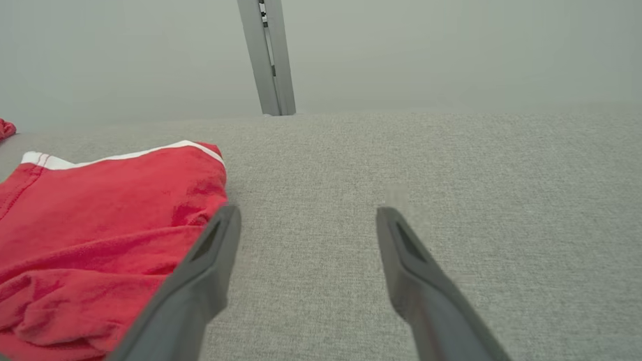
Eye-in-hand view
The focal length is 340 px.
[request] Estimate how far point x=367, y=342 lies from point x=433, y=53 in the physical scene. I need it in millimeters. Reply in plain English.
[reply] The actual distance between point x=433, y=53 and point x=367, y=342 is close to 592 millimeters.
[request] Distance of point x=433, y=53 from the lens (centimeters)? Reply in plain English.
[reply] Point x=433, y=53 sits 64.4 centimeters from the camera.
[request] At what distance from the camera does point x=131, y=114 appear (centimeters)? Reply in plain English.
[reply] The distance from the camera to point x=131, y=114 is 77.5 centimeters.
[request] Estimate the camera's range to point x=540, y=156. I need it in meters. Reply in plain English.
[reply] From where the picture was taken, point x=540, y=156 is about 0.295 meters away.
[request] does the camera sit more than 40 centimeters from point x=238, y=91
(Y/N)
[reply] Y.
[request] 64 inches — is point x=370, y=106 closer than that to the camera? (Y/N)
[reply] Y.
